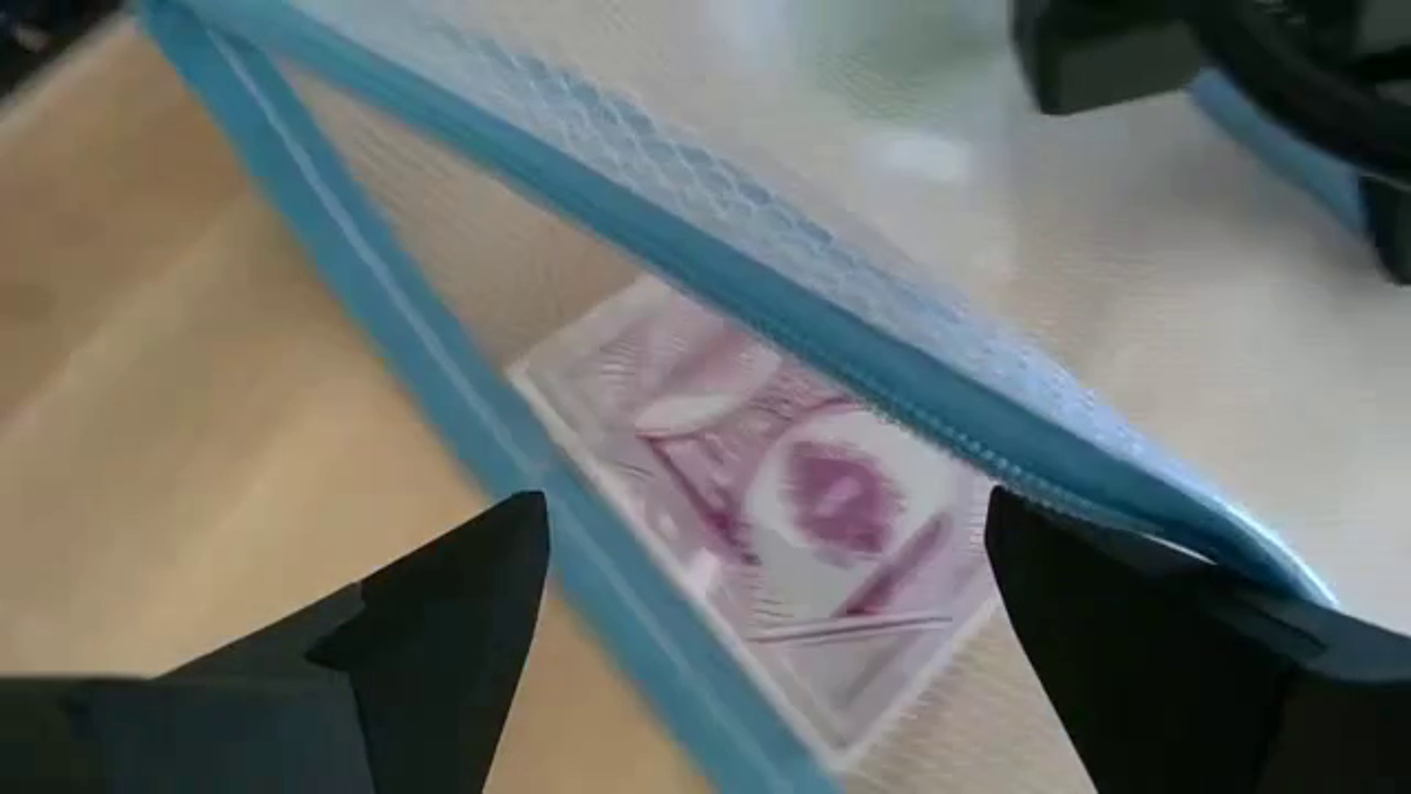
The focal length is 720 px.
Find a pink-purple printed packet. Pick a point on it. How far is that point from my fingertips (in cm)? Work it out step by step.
Where the fingertips would meet: pixel (776, 521), depth ≈ 10.9 cm
Pink-purple printed packet: pixel (783, 519), depth ≈ 14.8 cm
Forward = object depth - fingertip depth = 14.8 - 10.9 = 3.9 cm
Right of the fingertips ≈ 0.5 cm
Down from the fingertips ≈ 0.6 cm
Straight-line distance = √(forward² + right² + down²) = √(3.9² + 0.5² + 0.6²) = 4.0 cm
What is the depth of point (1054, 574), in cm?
8.8
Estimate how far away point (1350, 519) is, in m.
0.17
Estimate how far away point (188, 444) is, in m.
0.14
